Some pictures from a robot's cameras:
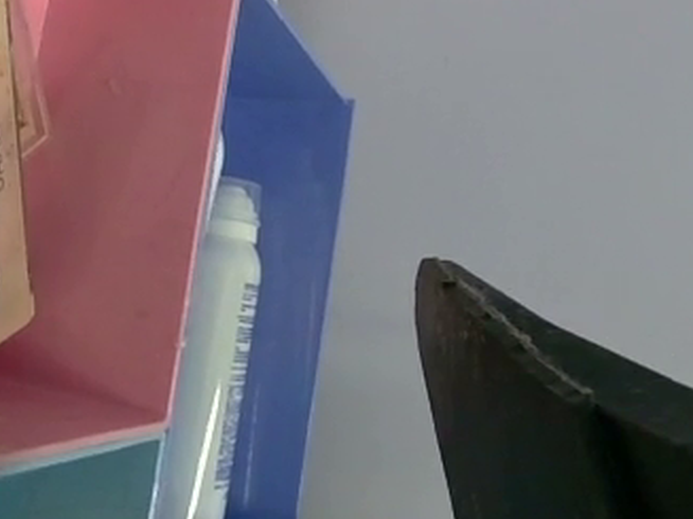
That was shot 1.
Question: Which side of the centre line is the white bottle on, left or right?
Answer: left

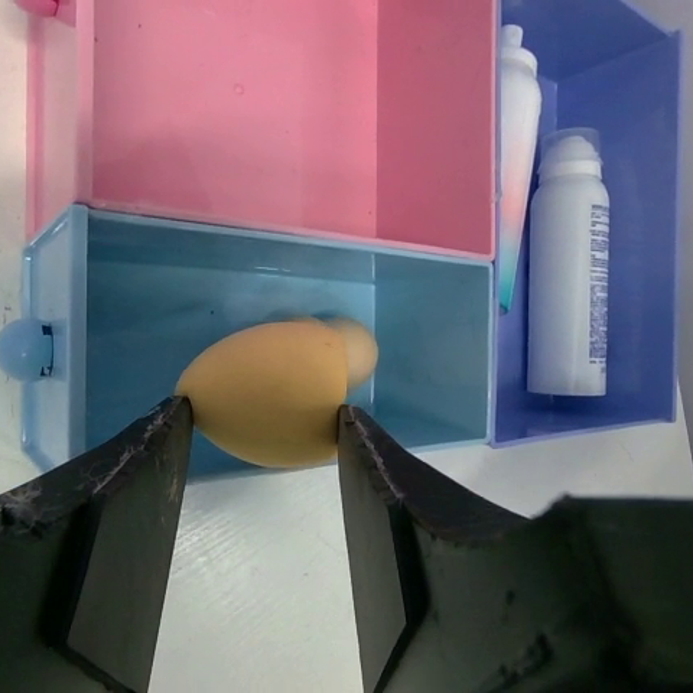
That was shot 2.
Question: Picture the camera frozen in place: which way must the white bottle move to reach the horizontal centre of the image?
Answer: left

